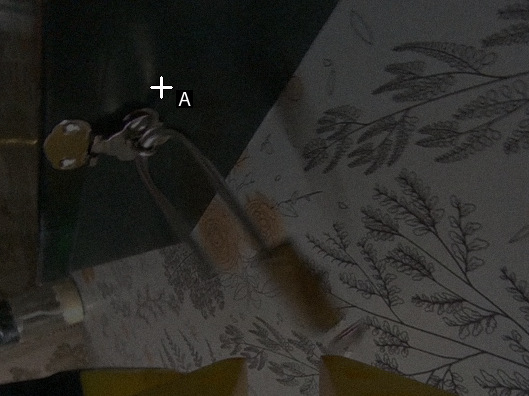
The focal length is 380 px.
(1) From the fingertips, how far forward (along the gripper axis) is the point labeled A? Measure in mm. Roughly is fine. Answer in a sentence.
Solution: It's 57mm.
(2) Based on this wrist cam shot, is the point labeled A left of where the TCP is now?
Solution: yes
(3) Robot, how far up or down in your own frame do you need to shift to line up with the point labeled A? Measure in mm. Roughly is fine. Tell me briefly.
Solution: Estimate: 63mm up.
